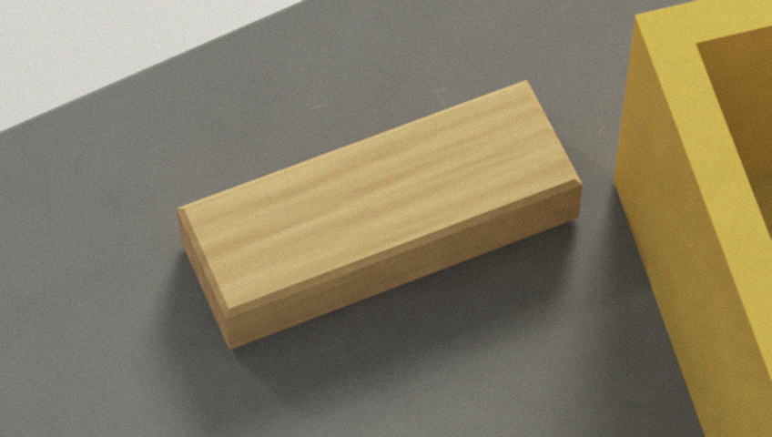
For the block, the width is 36 millimetres.
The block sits 675 millimetres from the camera.
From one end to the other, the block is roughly 94 millimetres.
